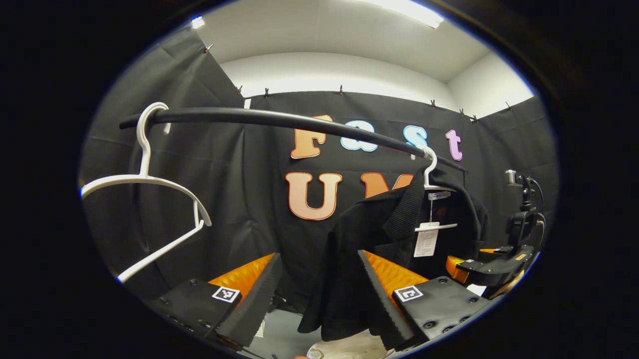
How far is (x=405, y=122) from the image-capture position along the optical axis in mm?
898

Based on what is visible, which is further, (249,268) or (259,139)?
(259,139)

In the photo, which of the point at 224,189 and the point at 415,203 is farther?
the point at 224,189

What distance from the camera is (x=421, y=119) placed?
2.839ft

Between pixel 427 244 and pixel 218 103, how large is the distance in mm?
1108

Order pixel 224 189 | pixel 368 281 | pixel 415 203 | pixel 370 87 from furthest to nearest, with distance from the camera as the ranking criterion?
pixel 370 87 → pixel 224 189 → pixel 415 203 → pixel 368 281

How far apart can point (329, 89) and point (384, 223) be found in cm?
126.8

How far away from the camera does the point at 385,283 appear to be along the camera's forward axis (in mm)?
80

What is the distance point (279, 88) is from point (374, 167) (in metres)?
1.10

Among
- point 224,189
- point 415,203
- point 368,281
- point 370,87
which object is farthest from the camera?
point 370,87

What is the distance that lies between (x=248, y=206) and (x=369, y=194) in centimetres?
72.3

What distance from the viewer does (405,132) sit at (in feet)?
2.92

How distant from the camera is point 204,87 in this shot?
0.52m

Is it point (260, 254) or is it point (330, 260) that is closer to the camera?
point (330, 260)

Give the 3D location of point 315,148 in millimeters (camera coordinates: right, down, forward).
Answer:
(-16, -214, 922)

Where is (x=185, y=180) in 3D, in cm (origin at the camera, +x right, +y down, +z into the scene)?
(-54.0, -0.1, 48.6)

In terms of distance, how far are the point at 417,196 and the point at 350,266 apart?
21.6 cm

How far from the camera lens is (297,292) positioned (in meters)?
0.97

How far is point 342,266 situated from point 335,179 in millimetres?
613

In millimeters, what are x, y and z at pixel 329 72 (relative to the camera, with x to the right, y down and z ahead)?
(99, -1143, 1151)

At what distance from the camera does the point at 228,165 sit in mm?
799

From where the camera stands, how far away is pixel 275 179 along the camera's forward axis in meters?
0.96

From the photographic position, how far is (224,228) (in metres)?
0.71
